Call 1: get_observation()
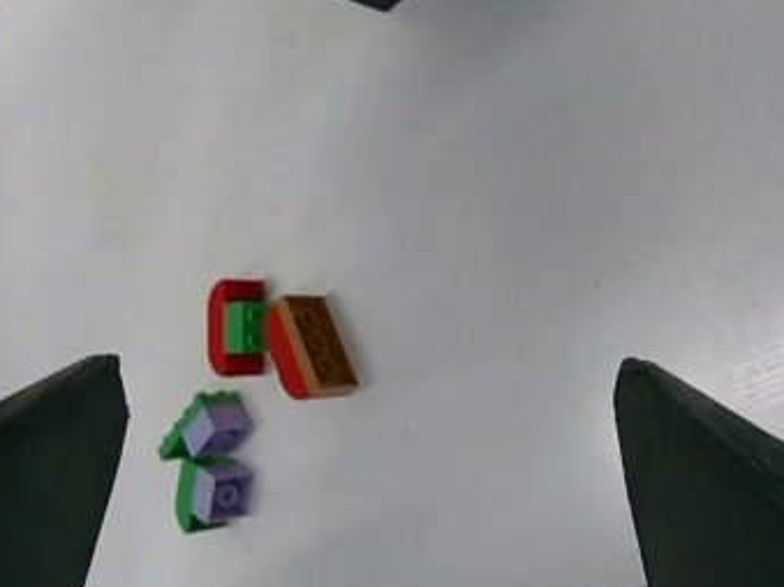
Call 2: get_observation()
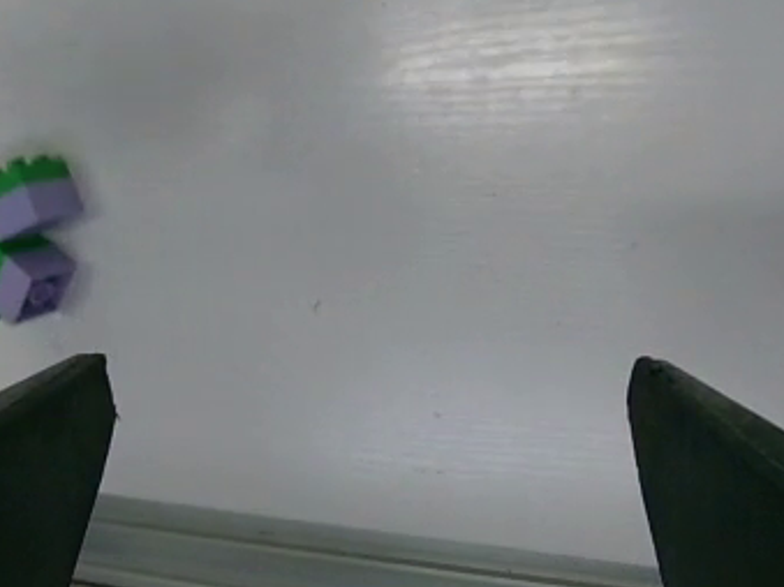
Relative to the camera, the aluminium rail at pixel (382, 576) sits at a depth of 43.9cm.
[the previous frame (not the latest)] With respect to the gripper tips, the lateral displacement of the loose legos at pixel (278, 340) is 6.9cm to the left.
